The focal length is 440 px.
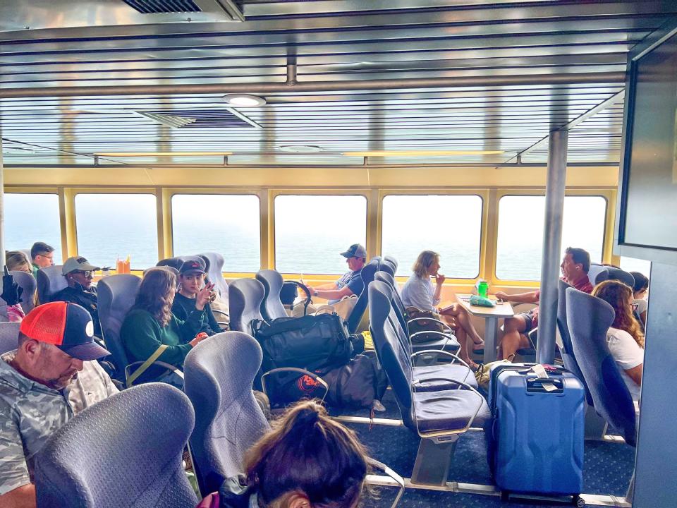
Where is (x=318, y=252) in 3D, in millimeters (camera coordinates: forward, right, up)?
(7031, -319, 17)

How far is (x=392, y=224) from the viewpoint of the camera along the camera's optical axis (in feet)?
21.7

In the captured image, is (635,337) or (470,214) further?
(470,214)

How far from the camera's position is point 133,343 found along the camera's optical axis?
2949 millimetres

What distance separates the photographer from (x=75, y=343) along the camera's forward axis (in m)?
1.72

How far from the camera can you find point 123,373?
3164 mm

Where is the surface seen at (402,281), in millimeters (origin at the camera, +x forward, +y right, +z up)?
(6770, 977, -416)

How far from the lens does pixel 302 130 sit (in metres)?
3.96

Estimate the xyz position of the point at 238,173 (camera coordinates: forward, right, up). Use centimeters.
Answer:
(676, -153, 122)

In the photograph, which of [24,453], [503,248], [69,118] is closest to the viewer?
[24,453]

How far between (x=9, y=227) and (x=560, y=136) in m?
8.65

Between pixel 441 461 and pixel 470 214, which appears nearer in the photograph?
pixel 441 461

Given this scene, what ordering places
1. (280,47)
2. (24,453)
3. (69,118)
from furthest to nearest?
1. (69,118)
2. (280,47)
3. (24,453)

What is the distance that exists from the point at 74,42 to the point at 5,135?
3.16 metres

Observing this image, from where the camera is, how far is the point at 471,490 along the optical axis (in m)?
2.75

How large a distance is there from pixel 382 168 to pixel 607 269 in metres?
3.18

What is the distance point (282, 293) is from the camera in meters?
5.88

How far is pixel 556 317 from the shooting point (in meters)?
3.43

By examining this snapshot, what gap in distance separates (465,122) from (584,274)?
6.97 feet

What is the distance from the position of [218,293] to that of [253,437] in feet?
13.6

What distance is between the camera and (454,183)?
633 cm

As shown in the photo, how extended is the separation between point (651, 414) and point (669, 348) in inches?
11.1

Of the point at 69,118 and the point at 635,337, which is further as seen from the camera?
the point at 69,118
